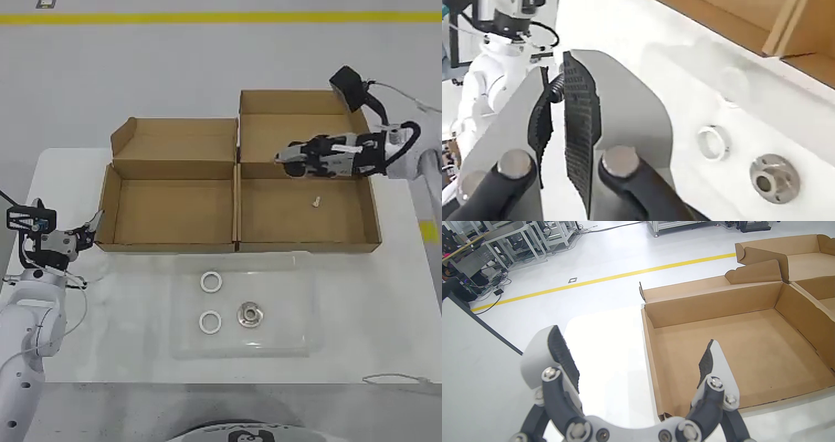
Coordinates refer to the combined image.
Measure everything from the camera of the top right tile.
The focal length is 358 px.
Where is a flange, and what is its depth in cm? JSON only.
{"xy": [773, 178], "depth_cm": 38.5}
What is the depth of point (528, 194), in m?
0.08
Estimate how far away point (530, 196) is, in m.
0.08
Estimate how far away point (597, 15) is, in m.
0.69
